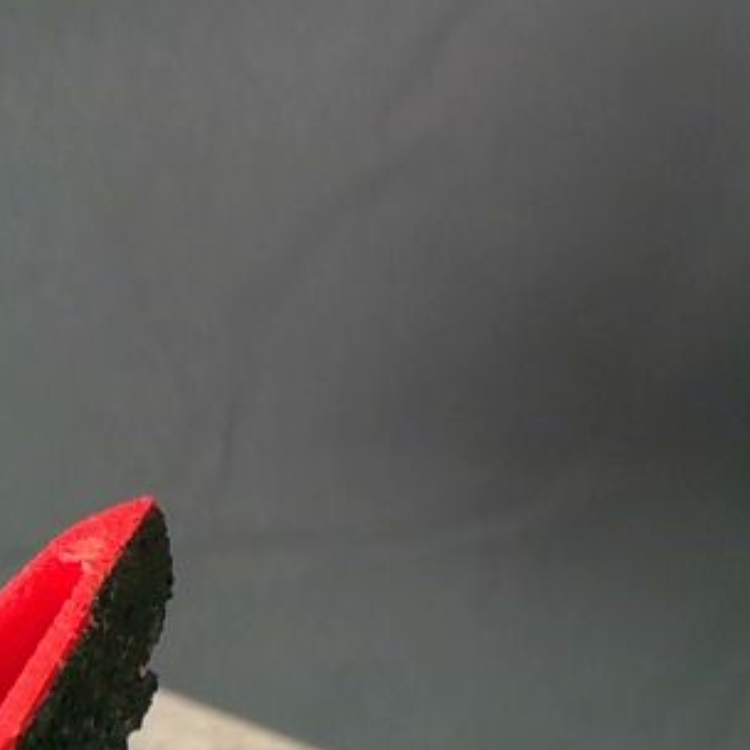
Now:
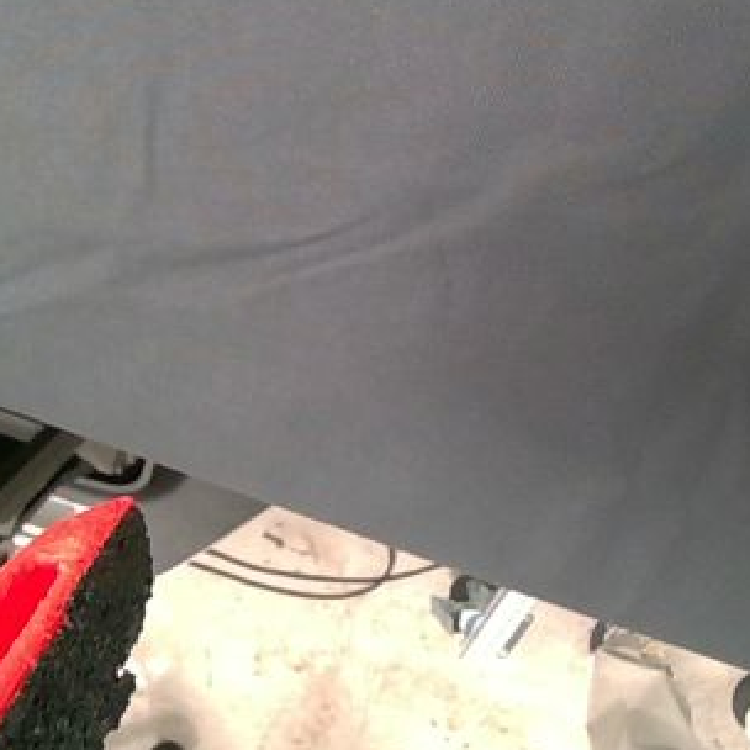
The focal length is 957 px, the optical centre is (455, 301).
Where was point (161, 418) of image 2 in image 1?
[212, 671]
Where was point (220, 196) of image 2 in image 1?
[290, 487]
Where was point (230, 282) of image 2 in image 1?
[292, 560]
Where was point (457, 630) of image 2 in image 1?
hidden
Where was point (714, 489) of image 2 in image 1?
out of view
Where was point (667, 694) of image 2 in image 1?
out of view
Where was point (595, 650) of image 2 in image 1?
out of view
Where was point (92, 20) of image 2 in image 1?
[187, 335]
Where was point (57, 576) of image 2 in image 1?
on the gripper
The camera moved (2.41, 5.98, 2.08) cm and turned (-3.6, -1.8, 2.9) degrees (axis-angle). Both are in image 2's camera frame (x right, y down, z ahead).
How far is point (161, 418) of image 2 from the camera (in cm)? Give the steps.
Same point in image 1: (212, 671)
Lens distortion: small
With the camera's turn undone = (212, 671) rotated by (3.6, 1.8, -2.9) degrees = (266, 612)
Parallax in y = 612 - 418 = 194 px
Pixels from centre = 612 - 301 = 311 px
Depth = (focal length * move down - pixels from centre * move ahead) / parallax = (957 * 5.98 - 311 * 2.08) / 194 = (5722.86 - 646.88) / 194 = 5075.98 / 194 = 26.2 cm
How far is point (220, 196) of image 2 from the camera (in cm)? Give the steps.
Same point in image 1: (290, 487)
Lens distortion: small
With the camera's turn undone = (290, 487) rotated by (3.6, 1.8, -2.9) degrees = (330, 432)
Parallax in y = 432 - 196 = 236 px
Pixels from centre = 432 - 301 = 131 px
Depth = (focal length * move down - pixels from centre * move ahead) / parallax = (957 * 5.98 - 131 * 2.08) / 236 = (5722.86 - 272.48) / 236 = 5450.38 / 236 = 23.1 cm
